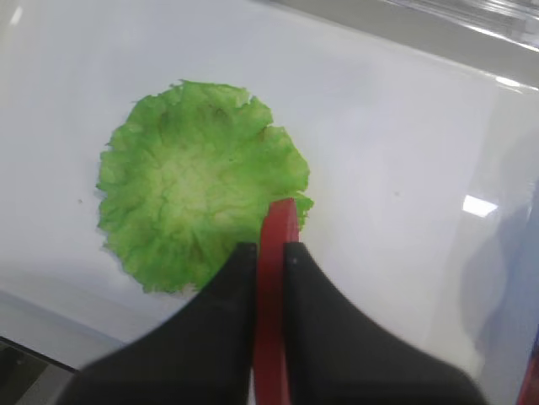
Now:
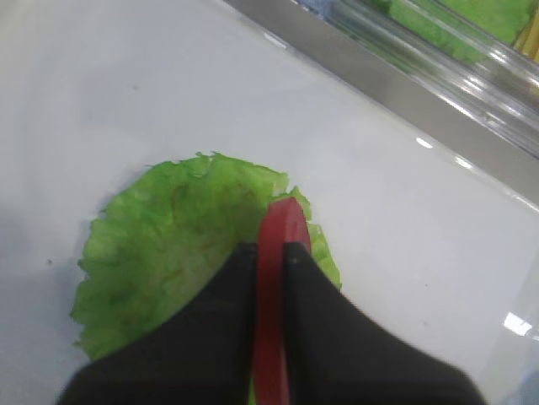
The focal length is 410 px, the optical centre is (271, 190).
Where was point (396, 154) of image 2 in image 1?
[347, 59]
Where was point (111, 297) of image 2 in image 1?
[125, 208]
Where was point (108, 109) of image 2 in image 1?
[101, 70]
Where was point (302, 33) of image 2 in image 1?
out of view
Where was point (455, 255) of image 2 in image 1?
[413, 135]
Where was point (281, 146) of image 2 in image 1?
[246, 72]
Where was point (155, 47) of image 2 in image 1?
[129, 13]
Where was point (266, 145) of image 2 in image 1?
[233, 74]
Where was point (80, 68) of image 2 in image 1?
[74, 43]
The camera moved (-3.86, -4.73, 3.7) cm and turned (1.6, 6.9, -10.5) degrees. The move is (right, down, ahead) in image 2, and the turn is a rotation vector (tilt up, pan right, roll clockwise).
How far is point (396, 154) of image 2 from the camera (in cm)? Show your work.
In image 1: (347, 59)
Lens distortion: small
Corrected for the turn = (347, 59) rotated by (-1.6, -6.9, 10.5) degrees = (318, 85)
Disparity in x = 318 - 396 = -78 px
Pixels from centre = 318 - 271 = 47 px
Depth = (focal length × move right - pixels from centre × move ahead) / disparity = (410 × (-3.86) - 47 × 3.7) / (-78) = (-1582.6 - 173.9) / (-78) = -1756.5 / (-78) = 22.5 cm
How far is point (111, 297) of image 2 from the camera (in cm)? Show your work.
In image 1: (125, 208)
Lens distortion: small
Corrected for the turn = (125, 208) rotated by (-1.6, -6.9, 10.5) degrees = (65, 188)
Disparity in y = 188 - 297 = -109 px
Pixels from centre = 188 - 190 = -2 px
Depth = (focal length × move down - pixels from centre × move ahead) / disparity = (410 × (-4.73) - (-2) × 3.7) / (-109) = (-1939.3 - (-7.4)) / (-109) = -1931.9 / (-109) = 17.7 cm
